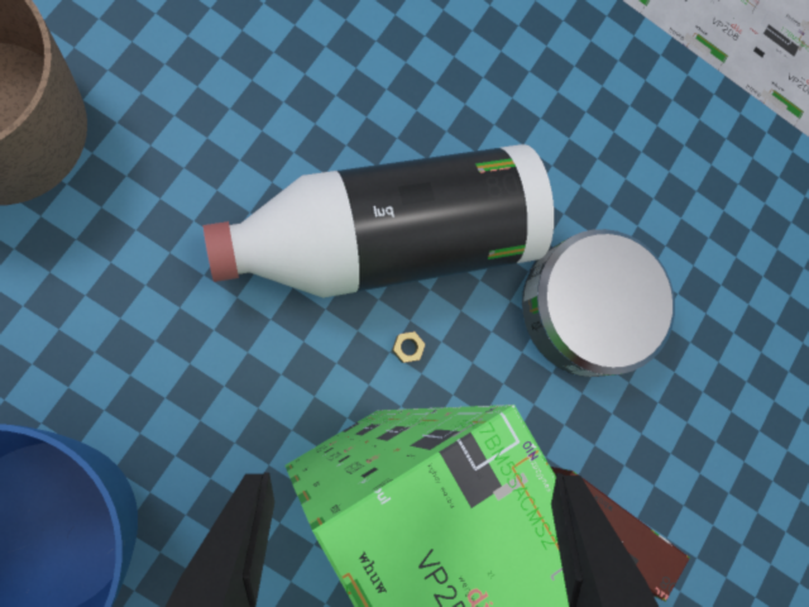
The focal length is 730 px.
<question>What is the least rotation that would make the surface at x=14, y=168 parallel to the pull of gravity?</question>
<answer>Around 1 degree.</answer>
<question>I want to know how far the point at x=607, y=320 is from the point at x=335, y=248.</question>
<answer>Around 16 cm.</answer>
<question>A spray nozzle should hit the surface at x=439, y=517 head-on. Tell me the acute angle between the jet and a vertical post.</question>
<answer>Around 0 degrees.</answer>
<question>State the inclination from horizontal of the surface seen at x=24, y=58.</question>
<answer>Around 0 degrees.</answer>
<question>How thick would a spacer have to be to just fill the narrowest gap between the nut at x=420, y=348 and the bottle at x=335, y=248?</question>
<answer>Around 3 cm.</answer>
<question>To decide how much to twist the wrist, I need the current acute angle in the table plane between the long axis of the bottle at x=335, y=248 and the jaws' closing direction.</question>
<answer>Around 12 degrees.</answer>
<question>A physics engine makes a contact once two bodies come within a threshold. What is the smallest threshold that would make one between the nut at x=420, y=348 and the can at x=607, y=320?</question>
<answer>Around 6 cm.</answer>
